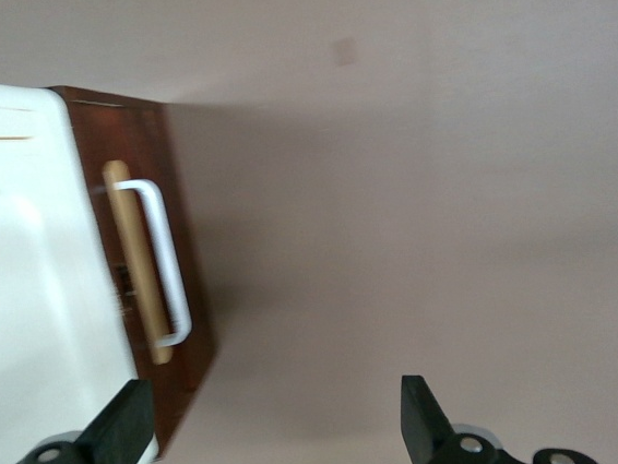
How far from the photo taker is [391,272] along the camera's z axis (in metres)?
0.564

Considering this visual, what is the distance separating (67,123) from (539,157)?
0.509 metres

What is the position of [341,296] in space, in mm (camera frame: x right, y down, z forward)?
(44, 88, 577)

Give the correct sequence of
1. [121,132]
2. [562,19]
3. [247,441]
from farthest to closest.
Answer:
[247,441]
[562,19]
[121,132]

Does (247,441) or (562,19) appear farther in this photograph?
(247,441)

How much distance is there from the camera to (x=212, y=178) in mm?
549

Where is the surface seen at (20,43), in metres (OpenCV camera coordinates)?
(-0.362, -0.237, 0.523)

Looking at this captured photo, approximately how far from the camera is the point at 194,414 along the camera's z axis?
2.105 feet

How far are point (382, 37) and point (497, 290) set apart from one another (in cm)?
35.3

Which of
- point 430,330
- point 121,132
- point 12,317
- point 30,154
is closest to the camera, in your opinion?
point 12,317

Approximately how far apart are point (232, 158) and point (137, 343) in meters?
0.255

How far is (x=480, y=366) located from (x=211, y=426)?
1.337 feet

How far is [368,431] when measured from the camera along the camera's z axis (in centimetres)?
62.8

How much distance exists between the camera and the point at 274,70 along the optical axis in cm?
51.1

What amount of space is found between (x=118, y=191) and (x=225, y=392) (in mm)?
368

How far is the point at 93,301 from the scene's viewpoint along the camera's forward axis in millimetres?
341

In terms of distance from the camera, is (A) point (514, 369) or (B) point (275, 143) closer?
(B) point (275, 143)

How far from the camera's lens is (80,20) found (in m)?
0.511

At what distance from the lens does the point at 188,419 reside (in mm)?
645

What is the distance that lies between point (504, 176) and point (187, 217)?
0.406m

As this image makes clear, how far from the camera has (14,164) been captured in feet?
0.921

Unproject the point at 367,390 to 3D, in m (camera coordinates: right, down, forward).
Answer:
(0.084, 0.228, 0.611)

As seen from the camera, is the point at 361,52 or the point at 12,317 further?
the point at 361,52
